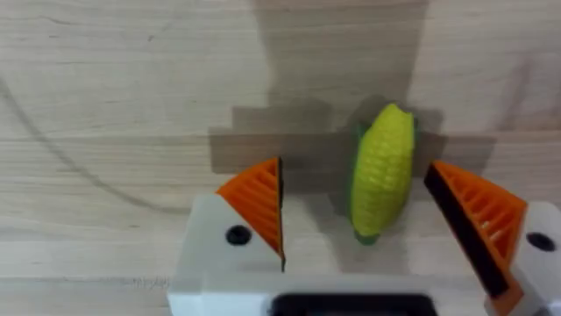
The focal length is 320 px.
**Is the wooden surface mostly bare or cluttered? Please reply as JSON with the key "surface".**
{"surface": "mostly bare"}

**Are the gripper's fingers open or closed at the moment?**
The gripper is open.

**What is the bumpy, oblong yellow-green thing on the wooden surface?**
A toy ear of corn

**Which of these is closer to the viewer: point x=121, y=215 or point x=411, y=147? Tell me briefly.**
The closer one is point x=411, y=147.

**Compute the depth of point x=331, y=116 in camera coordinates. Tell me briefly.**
Depth: 7.5 inches.

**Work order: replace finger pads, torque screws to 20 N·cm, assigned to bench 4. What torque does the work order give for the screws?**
20 N·cm

